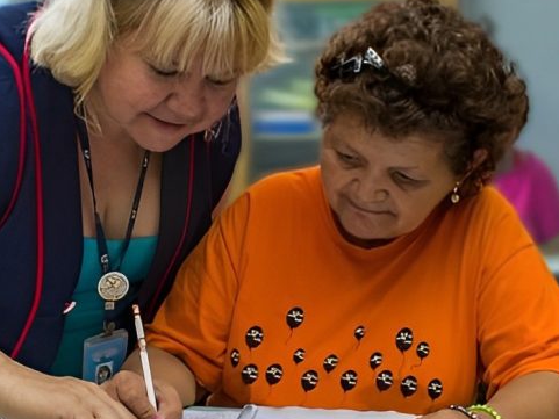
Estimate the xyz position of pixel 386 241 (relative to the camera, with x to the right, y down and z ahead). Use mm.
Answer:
(144, 44, 1480)

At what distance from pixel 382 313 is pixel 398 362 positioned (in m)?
0.07

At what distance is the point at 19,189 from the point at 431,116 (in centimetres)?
52

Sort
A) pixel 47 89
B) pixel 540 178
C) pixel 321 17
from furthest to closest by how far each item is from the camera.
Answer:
pixel 321 17 → pixel 540 178 → pixel 47 89

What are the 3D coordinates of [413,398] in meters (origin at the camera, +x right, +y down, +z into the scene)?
(0.17, 0.24, 1.36)

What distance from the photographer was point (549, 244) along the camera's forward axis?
1552 millimetres

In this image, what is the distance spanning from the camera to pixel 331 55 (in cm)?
145

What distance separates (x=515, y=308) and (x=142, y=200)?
20.1 inches

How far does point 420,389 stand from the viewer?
1.36 m

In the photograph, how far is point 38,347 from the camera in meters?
1.35

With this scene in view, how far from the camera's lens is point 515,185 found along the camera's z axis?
66.4 inches

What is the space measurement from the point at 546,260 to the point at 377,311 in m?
0.28

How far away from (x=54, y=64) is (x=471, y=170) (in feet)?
1.82

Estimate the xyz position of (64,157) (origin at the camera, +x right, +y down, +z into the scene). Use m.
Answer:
(-0.27, -0.07, 1.34)

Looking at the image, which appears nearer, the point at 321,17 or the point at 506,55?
the point at 506,55

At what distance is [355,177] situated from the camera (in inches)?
55.5

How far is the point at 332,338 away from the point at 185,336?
196mm

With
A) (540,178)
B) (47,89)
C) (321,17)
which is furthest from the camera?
(321,17)

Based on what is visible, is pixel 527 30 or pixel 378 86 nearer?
pixel 378 86

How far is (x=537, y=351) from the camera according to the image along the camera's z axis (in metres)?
1.32

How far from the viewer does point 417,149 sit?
54.6 inches

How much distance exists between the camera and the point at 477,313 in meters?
1.39
